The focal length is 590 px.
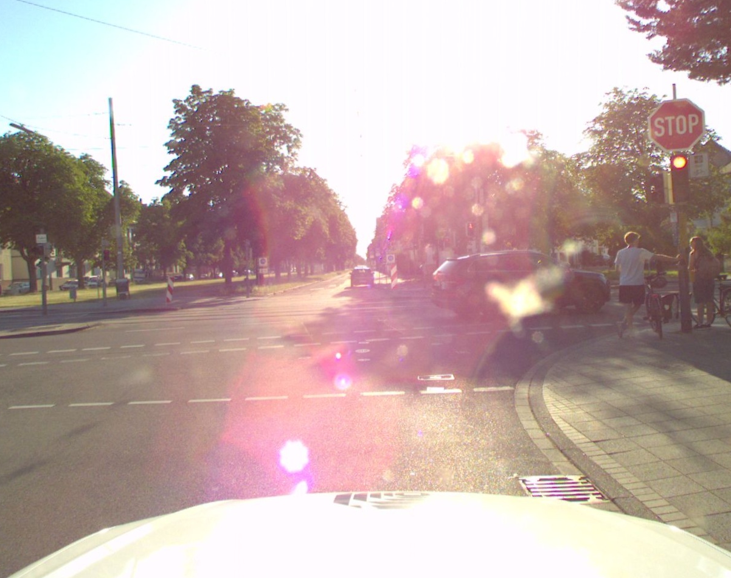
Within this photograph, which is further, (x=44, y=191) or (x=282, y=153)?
(x=44, y=191)

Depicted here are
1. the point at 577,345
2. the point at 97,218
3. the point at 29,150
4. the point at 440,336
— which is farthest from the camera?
the point at 97,218

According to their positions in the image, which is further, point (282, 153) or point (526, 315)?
point (282, 153)

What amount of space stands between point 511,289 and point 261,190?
2621 centimetres

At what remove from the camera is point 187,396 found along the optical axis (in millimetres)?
7265

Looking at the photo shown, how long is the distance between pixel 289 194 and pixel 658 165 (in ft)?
84.8

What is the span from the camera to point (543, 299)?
14.6 metres

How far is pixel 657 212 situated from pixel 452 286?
23494 millimetres

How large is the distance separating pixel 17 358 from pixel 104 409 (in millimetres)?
6144

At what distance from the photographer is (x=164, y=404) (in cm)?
701

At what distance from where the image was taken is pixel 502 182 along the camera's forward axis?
32158mm

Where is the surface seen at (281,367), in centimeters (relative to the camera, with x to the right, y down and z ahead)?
(-131, 120, 928)

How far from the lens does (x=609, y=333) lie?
1171 cm

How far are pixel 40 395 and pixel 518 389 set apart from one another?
608 centimetres

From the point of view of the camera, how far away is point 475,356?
31.6 ft

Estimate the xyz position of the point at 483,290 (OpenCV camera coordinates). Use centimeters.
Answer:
(287, 2, 1435)

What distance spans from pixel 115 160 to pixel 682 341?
32721 millimetres

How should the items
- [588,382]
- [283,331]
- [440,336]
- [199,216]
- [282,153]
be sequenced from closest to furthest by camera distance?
[588,382] → [440,336] → [283,331] → [199,216] → [282,153]

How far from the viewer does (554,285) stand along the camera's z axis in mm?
14543

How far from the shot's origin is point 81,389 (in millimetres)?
8035

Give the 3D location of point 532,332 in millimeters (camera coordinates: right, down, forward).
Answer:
(3411, 860, 12014)

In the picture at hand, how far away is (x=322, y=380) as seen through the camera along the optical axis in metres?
8.15

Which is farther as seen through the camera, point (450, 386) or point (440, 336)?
point (440, 336)
